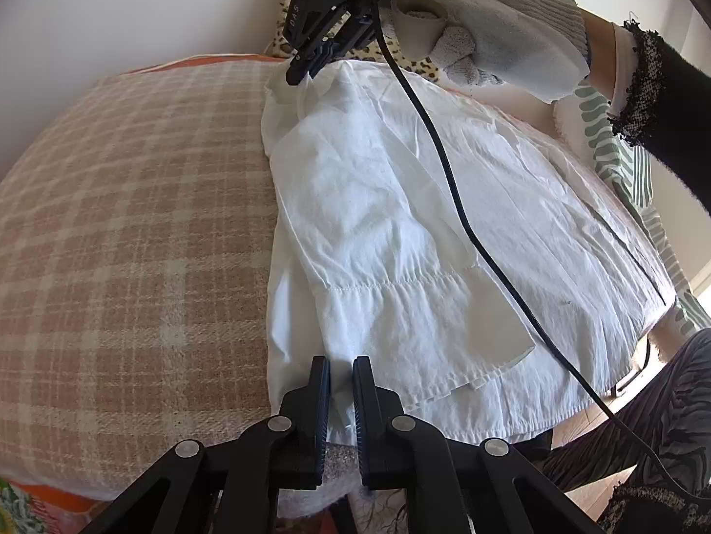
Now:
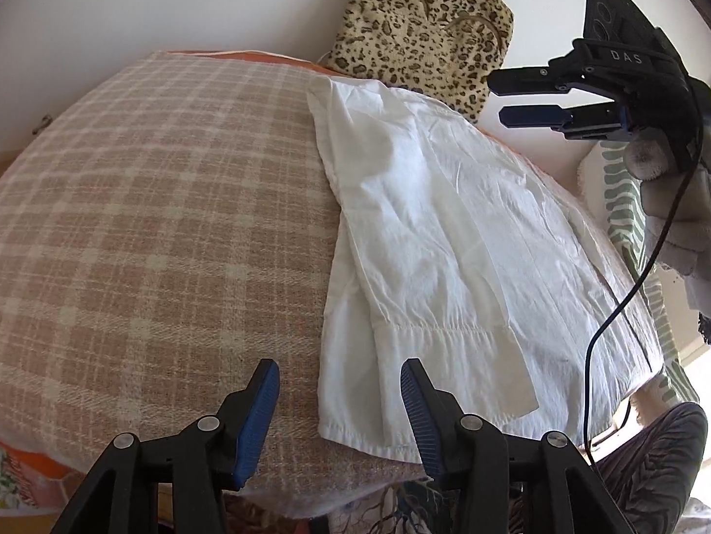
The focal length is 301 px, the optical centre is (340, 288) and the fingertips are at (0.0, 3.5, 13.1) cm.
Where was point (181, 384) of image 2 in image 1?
[128, 388]
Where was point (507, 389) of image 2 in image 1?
[490, 336]
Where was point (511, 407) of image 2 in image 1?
[500, 357]
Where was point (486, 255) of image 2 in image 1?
[441, 196]
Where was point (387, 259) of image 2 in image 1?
[322, 212]
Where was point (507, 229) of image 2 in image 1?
[478, 175]
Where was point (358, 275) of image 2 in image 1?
[289, 238]
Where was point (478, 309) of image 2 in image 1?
[441, 253]
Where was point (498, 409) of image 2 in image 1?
[482, 361]
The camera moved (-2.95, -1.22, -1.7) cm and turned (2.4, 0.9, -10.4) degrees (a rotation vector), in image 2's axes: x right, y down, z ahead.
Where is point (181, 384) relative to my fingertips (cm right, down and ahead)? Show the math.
In image 1: (128, 388)
Lens distortion: too large to triangulate
Depth: about 11.4 cm
Right of the camera: about -7.0 cm
Down from the camera: about 4.2 cm
From the fingertips = (right, down, depth) - fingertips = (-7.0, 4.2, 11.4) - (0.0, 3.5, 13.1) = (-7.0, 0.7, -1.7) cm
Is that point where the fingertips would close? no
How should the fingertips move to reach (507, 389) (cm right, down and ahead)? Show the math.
In image 1: (490, 336)
Lens distortion: too large to triangulate
Depth: about 15.4 cm
Right of the camera: about 10.1 cm
Down from the camera: about 6.1 cm
From the fingertips = (right, down, depth) - fingertips = (10.1, 6.1, 15.4) - (0.0, 3.5, 13.1) = (10.1, 2.6, 2.3) cm
Is that point where the fingertips would close? no
